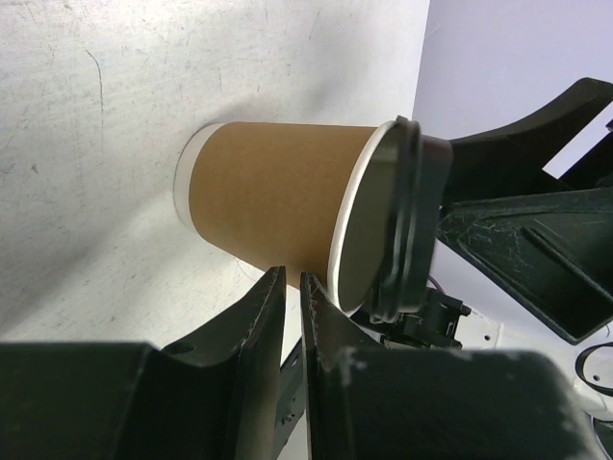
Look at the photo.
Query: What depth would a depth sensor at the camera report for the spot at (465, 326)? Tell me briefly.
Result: About 18.0 inches.
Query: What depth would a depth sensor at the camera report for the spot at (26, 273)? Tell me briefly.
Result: About 5.0 inches.
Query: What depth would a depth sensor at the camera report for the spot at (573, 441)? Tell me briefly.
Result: About 1.1 inches.
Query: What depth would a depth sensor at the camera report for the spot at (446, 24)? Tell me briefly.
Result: About 23.3 inches.
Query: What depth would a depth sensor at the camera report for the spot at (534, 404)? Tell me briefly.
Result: About 1.2 inches.
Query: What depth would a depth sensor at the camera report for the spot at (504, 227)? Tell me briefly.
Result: About 5.7 inches.
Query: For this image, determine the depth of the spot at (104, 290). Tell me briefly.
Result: Roughly 6.3 inches.
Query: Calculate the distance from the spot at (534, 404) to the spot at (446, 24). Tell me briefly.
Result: 27.0 inches or so.
